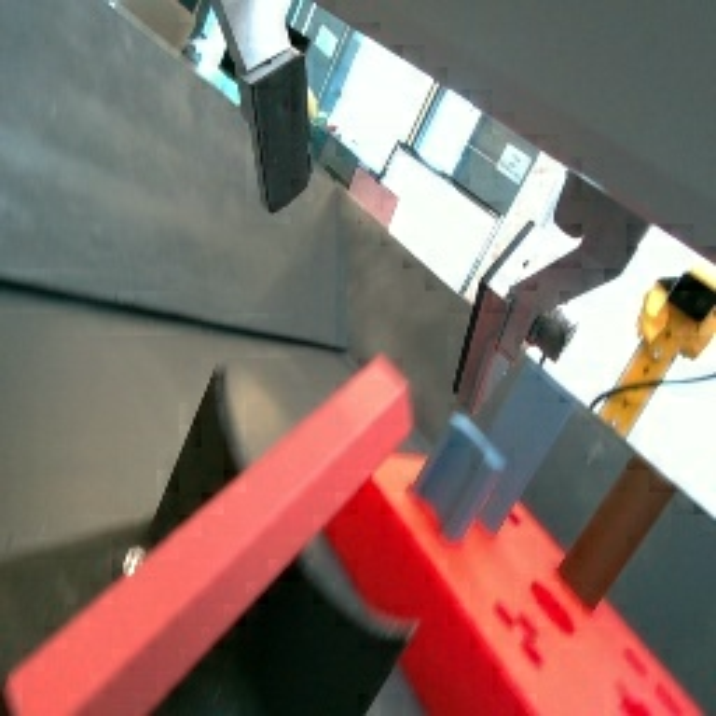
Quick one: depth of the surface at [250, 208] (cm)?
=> 49.8 centimetres.
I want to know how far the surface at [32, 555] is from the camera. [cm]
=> 16.7 centimetres.
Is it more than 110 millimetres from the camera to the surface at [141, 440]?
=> Yes.
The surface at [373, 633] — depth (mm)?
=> 156 millimetres.
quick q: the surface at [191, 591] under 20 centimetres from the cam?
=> Yes.
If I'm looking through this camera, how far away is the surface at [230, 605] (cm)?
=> 14.2 centimetres.
